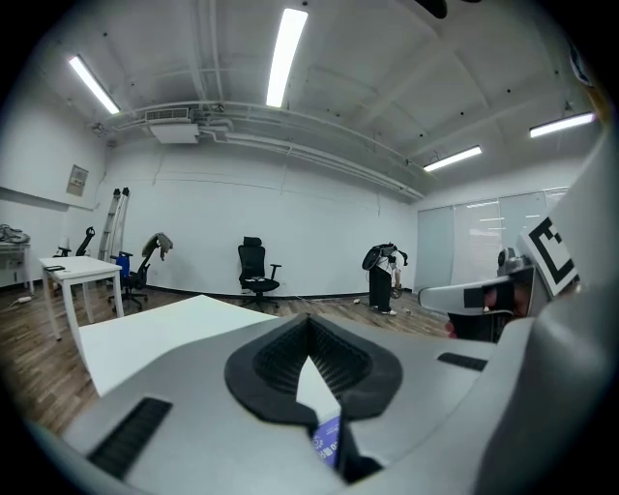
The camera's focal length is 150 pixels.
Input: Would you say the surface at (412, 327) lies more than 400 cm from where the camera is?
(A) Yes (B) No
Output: B
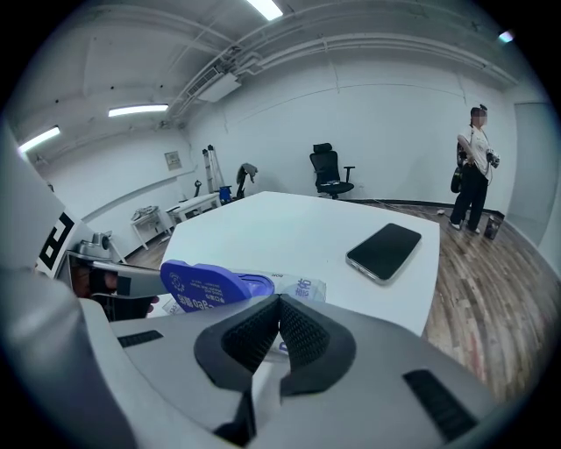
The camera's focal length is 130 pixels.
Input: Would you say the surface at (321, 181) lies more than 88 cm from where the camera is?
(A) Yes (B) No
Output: A
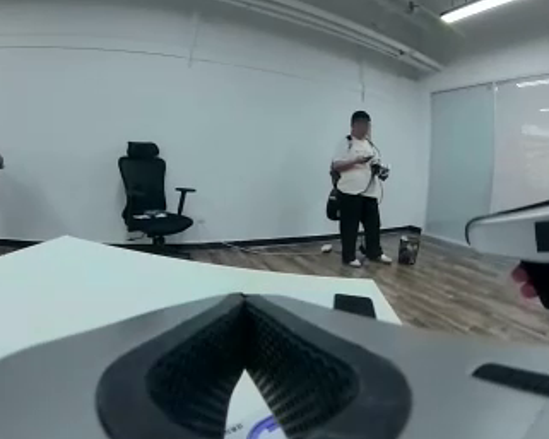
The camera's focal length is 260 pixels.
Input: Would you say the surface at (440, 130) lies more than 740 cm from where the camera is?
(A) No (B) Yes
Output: A
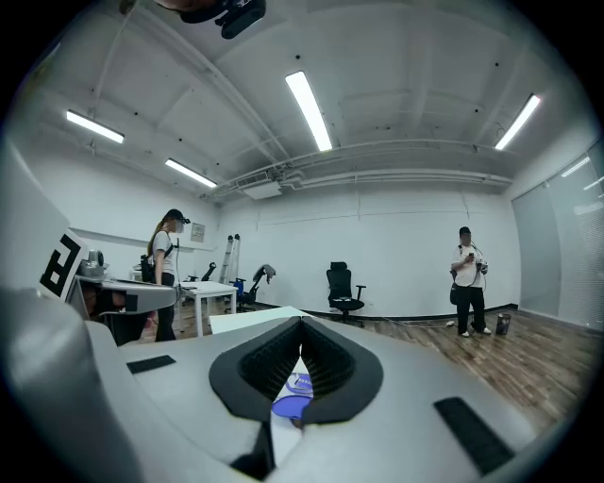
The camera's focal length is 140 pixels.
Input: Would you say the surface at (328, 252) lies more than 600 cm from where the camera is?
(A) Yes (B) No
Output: B
